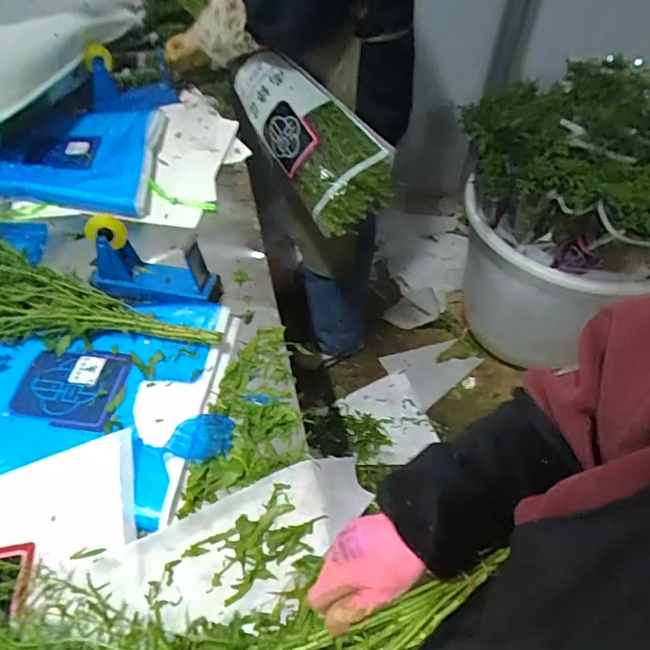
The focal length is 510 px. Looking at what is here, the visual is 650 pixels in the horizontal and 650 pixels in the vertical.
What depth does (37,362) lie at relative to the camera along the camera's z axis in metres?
0.72

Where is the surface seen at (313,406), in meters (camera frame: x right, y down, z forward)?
(-0.037, 0.255, 1.613)

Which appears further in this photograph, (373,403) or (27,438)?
(373,403)

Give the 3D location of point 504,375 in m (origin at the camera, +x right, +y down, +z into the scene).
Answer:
(0.621, 0.175, 1.770)

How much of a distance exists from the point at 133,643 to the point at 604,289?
4.093 feet

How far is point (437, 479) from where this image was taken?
0.45 m

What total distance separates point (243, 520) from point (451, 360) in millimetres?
1271

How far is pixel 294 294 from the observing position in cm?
158.8

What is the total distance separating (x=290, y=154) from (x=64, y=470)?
0.74 m

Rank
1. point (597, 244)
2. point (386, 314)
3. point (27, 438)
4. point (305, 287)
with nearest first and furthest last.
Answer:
point (27, 438)
point (597, 244)
point (305, 287)
point (386, 314)

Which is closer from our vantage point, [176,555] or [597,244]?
[176,555]

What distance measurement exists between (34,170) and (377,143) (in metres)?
0.68

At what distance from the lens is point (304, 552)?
591mm

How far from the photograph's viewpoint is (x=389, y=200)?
3.666 ft

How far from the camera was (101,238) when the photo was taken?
76.2 cm

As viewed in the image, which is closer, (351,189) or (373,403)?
(351,189)

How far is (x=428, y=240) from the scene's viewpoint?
2114mm

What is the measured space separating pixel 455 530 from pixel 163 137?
3.322 ft

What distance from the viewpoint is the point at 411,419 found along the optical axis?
1.61m

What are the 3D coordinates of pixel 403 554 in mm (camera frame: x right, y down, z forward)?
(67, 193, 432)

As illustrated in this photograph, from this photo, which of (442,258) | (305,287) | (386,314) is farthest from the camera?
(442,258)

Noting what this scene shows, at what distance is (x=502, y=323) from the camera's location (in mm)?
1623

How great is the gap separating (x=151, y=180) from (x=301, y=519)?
28.67 inches
